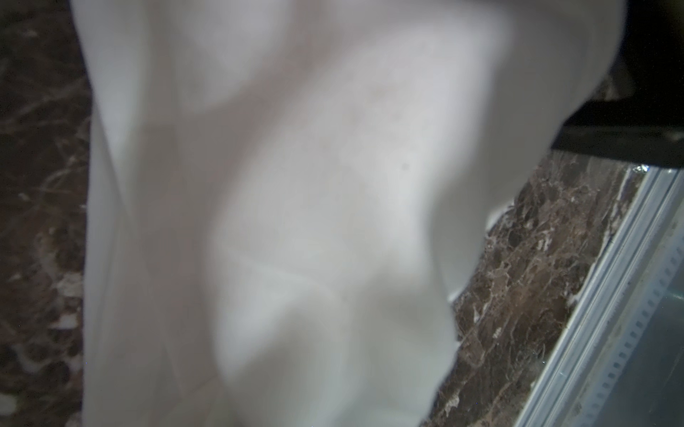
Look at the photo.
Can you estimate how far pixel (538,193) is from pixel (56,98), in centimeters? roughly 23.4 centimeters
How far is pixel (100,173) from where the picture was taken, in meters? roughly 0.080 meters
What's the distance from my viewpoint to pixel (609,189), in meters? roughly 0.184 meters
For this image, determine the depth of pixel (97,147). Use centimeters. roughly 7.9 centimeters
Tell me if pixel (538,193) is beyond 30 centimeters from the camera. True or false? false
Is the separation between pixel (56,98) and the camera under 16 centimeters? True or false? true
